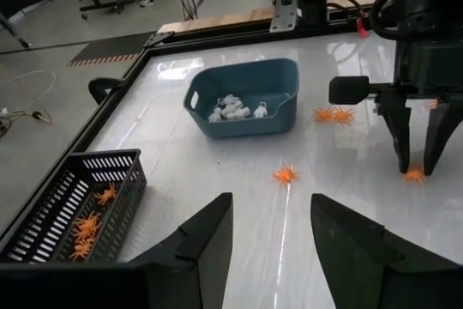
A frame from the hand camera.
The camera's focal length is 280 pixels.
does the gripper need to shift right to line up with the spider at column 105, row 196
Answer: nope
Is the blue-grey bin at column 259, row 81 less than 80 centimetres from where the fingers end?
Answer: yep
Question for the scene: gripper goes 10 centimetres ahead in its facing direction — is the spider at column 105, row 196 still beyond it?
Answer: yep
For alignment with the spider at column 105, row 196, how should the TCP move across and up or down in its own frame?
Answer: 19.8 centimetres to the left, 11.8 centimetres down
